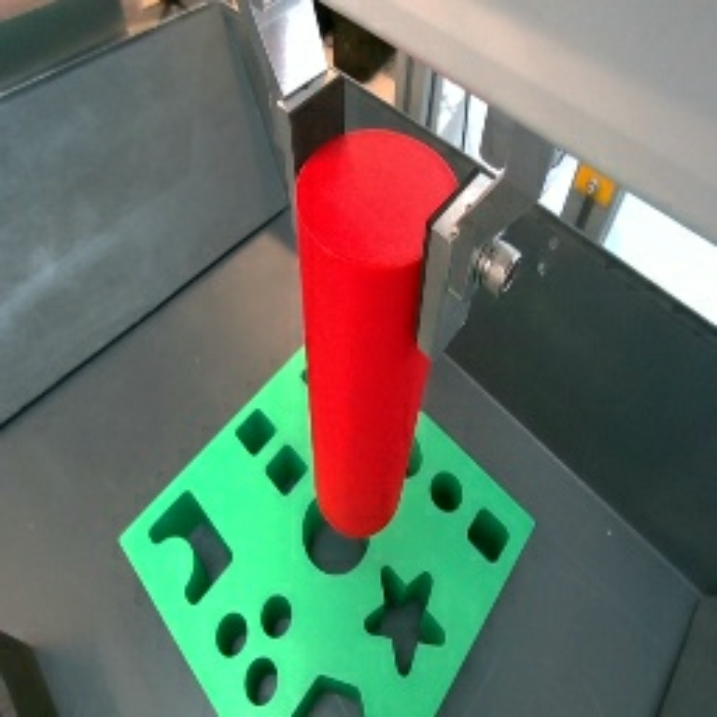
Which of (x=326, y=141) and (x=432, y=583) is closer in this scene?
(x=326, y=141)

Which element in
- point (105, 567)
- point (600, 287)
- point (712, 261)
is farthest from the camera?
point (712, 261)

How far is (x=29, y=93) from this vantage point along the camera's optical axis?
1.452 feet

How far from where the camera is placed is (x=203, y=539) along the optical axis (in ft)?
1.261

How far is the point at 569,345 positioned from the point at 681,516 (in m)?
0.137

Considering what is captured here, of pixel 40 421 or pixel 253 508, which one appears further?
pixel 40 421

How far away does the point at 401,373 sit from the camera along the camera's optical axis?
5.94 inches

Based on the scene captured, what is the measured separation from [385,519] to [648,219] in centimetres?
61.1

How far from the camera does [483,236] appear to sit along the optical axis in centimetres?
10.9

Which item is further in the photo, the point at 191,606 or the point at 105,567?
the point at 105,567

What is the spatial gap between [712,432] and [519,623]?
18.1 centimetres

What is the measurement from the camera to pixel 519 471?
42.0 cm

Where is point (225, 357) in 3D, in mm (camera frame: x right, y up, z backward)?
(-137, 1, -479)

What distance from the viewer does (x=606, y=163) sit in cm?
6.7

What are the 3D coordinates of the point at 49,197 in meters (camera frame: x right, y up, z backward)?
(-0.315, 0.126, -0.452)

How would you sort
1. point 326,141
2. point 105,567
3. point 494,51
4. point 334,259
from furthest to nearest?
1. point 105,567
2. point 326,141
3. point 334,259
4. point 494,51

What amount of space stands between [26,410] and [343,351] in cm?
45.1

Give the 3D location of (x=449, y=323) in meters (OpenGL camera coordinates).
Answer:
(0.029, 0.008, -0.130)

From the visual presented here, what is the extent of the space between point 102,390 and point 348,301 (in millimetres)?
422

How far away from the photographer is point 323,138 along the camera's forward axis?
0.143 m

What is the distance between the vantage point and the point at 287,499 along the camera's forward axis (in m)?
0.351

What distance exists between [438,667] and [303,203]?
26.6 cm

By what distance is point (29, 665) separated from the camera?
325mm
